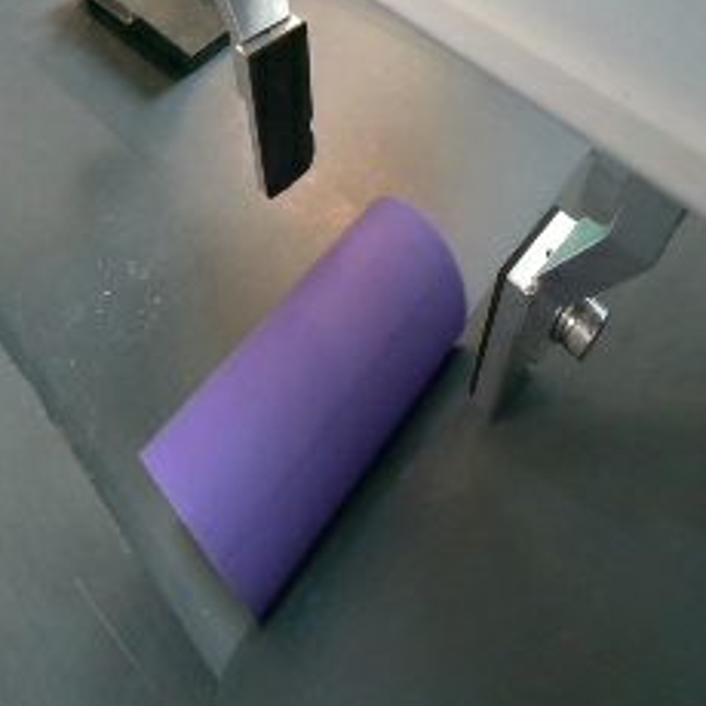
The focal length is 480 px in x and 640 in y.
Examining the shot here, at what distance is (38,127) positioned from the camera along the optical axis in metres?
0.267

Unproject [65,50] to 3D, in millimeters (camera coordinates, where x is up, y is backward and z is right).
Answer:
(143, -300, -180)

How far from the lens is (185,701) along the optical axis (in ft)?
0.416

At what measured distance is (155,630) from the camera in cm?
13.6

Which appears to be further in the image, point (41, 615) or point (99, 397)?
point (99, 397)

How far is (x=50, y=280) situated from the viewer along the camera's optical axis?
21.7 cm

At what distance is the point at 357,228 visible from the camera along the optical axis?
0.160 metres

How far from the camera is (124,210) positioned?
23.5cm

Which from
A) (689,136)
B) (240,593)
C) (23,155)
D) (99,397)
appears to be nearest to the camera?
(689,136)

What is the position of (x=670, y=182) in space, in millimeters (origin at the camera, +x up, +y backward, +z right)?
(17, -63, 42)

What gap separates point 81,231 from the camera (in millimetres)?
230

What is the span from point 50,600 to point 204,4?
27.8cm

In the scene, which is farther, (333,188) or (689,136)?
(333,188)

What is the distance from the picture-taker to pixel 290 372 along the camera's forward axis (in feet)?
0.438

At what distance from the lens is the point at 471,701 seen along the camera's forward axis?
76 mm

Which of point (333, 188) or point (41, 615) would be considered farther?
point (333, 188)

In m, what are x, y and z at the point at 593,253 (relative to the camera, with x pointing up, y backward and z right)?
(0.015, -0.098, 0.050)

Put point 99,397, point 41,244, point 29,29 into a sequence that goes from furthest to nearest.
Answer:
point 29,29 > point 41,244 > point 99,397

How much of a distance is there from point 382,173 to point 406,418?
0.107 m

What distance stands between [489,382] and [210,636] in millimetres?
104

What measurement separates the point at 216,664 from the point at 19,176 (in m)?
0.220

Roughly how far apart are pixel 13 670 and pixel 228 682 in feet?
0.166
